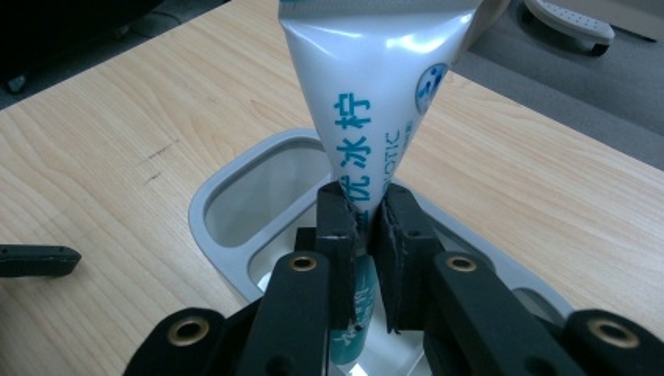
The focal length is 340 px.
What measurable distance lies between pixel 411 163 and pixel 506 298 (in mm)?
246

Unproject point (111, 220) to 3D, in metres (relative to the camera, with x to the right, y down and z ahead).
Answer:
(-0.163, 0.023, 0.252)

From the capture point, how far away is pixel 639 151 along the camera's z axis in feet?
3.787

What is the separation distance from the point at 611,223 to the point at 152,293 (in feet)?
1.162

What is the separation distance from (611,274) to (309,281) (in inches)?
11.22

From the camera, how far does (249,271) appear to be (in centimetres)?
12.4

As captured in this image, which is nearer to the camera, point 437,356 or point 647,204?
point 437,356

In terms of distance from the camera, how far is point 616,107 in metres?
1.275

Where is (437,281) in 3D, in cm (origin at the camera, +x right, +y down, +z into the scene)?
(2.2, 1.9, 7.1)

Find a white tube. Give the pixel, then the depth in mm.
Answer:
[376,94], 71 mm

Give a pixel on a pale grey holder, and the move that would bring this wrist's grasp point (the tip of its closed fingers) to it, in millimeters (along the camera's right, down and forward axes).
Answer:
(235, 227), offset (-54, 10, 50)

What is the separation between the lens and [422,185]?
28.7 centimetres

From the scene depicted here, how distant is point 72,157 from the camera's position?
28.2 centimetres

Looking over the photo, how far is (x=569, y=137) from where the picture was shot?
32.9 cm

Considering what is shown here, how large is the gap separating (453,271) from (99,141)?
0.323 meters

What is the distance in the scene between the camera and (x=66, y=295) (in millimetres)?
222

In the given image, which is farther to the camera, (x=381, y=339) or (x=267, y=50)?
(x=267, y=50)

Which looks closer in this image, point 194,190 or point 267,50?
point 194,190

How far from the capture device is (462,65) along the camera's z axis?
138.1 cm
